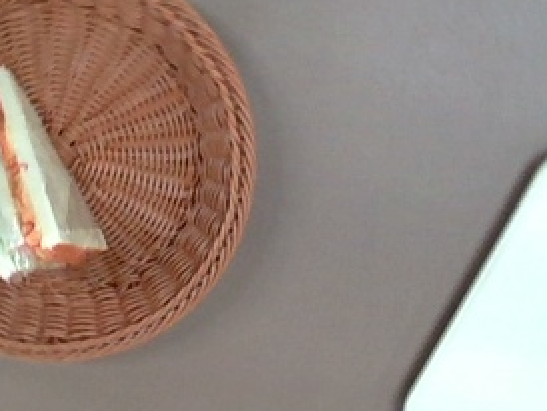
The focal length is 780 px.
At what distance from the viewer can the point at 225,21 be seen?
1.854 feet

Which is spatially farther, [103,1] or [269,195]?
[269,195]

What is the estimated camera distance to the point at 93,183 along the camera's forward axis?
0.567 meters

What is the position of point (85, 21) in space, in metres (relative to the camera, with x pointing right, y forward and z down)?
(-0.134, 0.539, -0.131)

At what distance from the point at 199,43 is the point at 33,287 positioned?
0.228 metres

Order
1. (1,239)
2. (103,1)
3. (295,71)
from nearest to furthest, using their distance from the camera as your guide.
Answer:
(1,239), (103,1), (295,71)

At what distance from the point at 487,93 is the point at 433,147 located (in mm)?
54

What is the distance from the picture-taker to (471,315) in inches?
25.14

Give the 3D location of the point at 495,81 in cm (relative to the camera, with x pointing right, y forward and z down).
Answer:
(15.9, 59.6, -9.1)

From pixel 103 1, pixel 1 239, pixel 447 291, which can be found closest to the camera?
pixel 1 239

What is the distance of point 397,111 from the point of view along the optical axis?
1.950 ft

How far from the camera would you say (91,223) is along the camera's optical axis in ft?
1.798

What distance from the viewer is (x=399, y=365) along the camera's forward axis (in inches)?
25.48

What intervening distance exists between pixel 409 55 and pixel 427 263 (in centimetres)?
16.2

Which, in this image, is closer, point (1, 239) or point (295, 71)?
point (1, 239)

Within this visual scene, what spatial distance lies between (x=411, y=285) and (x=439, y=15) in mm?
206

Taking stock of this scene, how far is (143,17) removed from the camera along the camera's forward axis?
52.6cm

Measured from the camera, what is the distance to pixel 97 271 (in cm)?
58.8

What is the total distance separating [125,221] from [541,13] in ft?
1.104

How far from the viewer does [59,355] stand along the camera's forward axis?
0.557 metres

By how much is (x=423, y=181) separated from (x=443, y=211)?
0.029m

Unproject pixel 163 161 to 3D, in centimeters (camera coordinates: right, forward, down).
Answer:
(-8.2, 57.0, -3.3)
